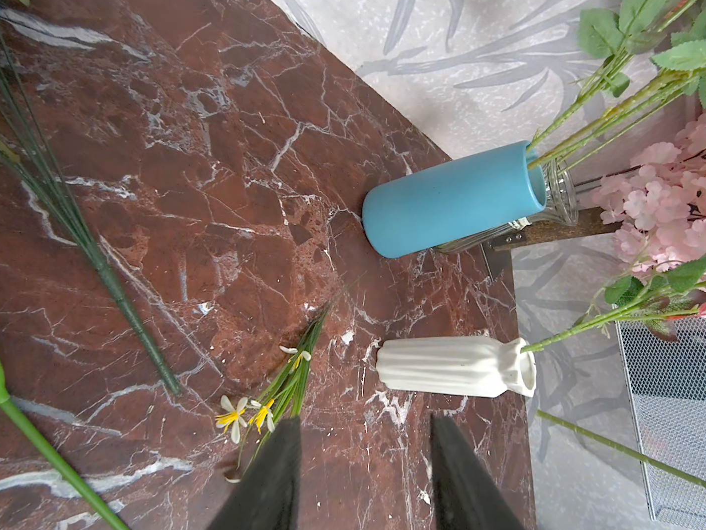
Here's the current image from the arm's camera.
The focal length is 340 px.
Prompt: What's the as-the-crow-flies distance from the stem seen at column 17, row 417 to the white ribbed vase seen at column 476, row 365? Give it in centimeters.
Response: 35.2 cm

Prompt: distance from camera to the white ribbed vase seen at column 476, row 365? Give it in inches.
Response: 13.6 in

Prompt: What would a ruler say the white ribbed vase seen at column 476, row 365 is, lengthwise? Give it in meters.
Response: 0.182 m

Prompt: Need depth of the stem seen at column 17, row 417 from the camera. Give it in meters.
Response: 0.197 m

